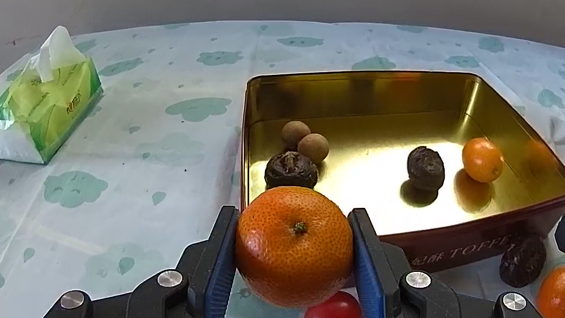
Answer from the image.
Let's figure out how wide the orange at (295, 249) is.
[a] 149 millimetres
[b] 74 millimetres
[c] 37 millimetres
c
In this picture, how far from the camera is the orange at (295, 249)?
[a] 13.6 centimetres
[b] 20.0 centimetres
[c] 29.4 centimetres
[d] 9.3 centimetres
d
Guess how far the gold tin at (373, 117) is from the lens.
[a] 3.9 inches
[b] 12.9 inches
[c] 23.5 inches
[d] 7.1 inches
b
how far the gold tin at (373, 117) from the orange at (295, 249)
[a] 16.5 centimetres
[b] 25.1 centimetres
b
